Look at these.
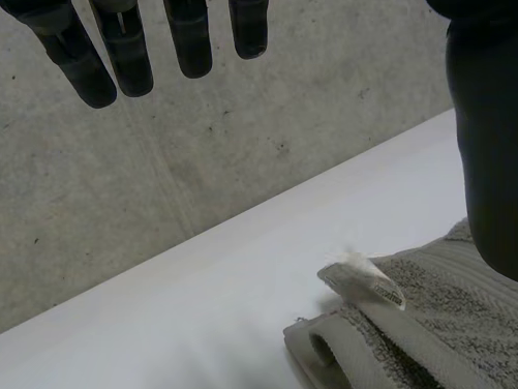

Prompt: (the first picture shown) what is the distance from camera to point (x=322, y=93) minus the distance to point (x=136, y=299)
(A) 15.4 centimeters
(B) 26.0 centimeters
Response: B

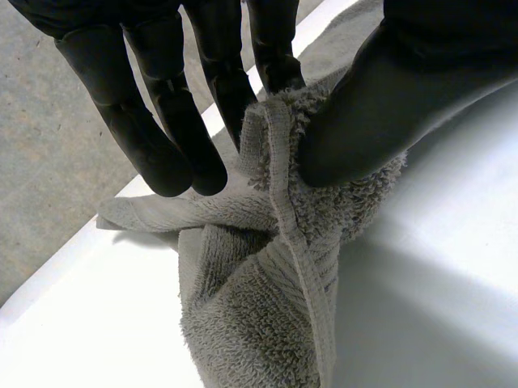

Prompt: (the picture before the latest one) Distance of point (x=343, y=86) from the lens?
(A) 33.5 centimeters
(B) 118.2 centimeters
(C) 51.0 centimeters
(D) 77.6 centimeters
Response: D

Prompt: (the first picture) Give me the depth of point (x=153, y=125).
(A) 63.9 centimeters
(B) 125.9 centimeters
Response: A

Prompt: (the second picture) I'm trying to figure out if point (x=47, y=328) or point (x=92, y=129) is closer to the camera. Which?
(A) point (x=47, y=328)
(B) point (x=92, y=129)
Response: A

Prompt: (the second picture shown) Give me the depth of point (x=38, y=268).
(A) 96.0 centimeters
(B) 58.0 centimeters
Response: B

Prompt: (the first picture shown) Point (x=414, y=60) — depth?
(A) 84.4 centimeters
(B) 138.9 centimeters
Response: A

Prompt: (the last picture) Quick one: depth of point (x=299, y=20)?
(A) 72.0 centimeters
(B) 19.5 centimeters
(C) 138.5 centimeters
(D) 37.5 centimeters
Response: A

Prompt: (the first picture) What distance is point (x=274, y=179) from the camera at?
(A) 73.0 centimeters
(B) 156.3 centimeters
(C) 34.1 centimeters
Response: A

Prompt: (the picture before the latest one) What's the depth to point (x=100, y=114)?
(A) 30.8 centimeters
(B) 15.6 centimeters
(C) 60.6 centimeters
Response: C

